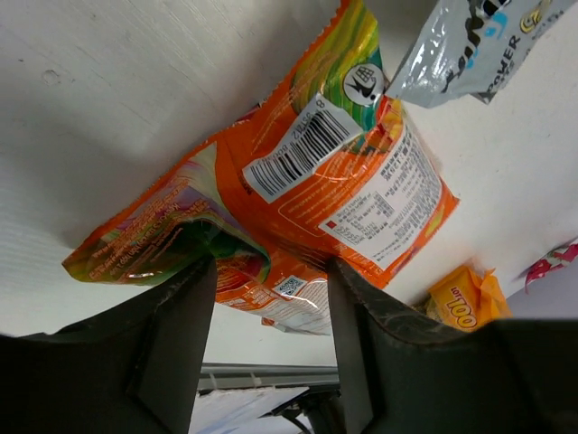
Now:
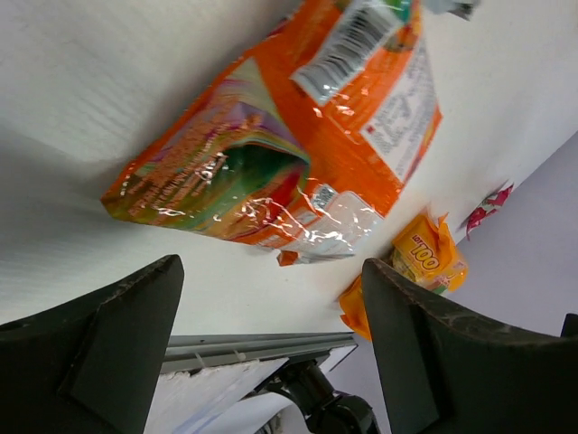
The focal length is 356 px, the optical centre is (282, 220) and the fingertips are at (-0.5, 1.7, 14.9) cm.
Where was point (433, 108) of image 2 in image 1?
[433, 201]
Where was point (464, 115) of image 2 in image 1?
[516, 174]
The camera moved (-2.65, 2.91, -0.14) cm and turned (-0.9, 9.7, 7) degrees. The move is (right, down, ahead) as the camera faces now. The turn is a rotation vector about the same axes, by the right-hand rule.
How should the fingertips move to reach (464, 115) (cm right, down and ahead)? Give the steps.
Same point in image 1: (516, 174)
Lens distortion: small
With the camera's turn undone = (516, 174) rotated by (0.9, -9.7, -7) degrees = (431, 150)
Shift in y = 150 - 115 = 35 px
Pixels from centre = 150 - 220 = -70 px
Depth = (focal length × move down - pixels from centre × move ahead) / shift = (356 × 2.91 - (-70) × (-0.14)) / 35 = (1035.96 - 9.8) / 35 = 1026.16 / 35 = 29.3 cm
Right of the camera ≈ 15.2 cm
Down from the camera ≈ -8.8 cm
Offset = (right, down, depth) - fingertips = (15.2, -8.8, 29.3) - (-0.5, 1.7, 14.9) = (15.7, -10.5, 14.4) cm
Between the fingers? no
